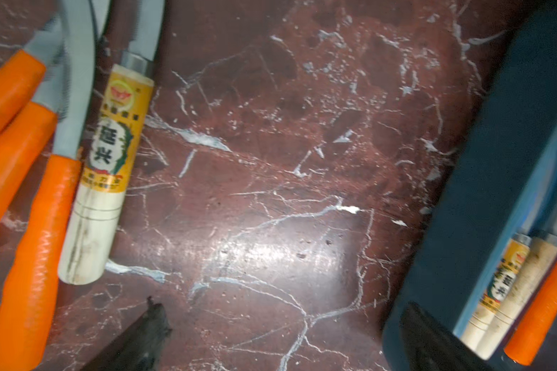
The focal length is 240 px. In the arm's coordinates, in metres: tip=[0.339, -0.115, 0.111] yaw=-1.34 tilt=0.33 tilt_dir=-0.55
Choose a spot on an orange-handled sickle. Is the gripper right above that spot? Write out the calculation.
Orange-handled sickle: at (13, 353)
Spot straight below the gripper: (255, 217)
Error right in the image ≈ -0.155 m
Error up in the image ≈ -0.062 m
Image right, in the arm's axes = (cos(yaw), sin(yaw)) = (cos(-1.34), sin(-1.34)) = (0.229, -0.973)
Image up, in the arm's axes = (-sin(yaw), cos(yaw)) = (0.973, 0.229)
Move = error right × image right + error up × image up = -0.155 × (0.229, -0.973) + (-0.062) × (0.973, 0.229) = (-0.096, 0.137) m
Goal = tip + move = (0.339, -0.115) + (-0.096, 0.137) = (0.243, 0.022) m
Distance to move = √((-0.096)² + 0.137²) = 0.167 m
Lined up (within 0.02 m)? 0.167 ≥ 0.02, so no
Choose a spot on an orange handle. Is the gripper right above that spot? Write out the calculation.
Orange handle: at (25, 68)
Spot straight below the gripper: (255, 217)
Error right in the image ≈ -0.123 m
Error up in the image ≈ 0.096 m
Image right, in the arm's axes = (cos(yaw), sin(yaw)) = (cos(-1.34), sin(-1.34)) = (0.229, -0.973)
Image up, in the arm's axes = (-sin(yaw), cos(yaw)) = (0.973, 0.229)
Move = error right × image right + error up × image up = -0.123 × (0.229, -0.973) + 0.096 × (0.973, 0.229) = (0.065, 0.142) m
Goal = tip + move = (0.339, -0.115) + (0.065, 0.142) = (0.404, 0.027) m
Distance to move = √(0.065² + 0.142²) = 0.156 m
Lined up (within 0.02 m)? 0.156 ≥ 0.02, so no
